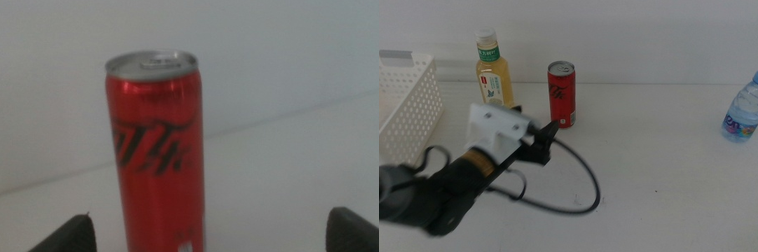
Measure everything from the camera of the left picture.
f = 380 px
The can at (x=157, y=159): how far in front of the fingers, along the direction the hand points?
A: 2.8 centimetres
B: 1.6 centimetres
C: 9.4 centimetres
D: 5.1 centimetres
C
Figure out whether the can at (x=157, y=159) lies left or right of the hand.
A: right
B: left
B
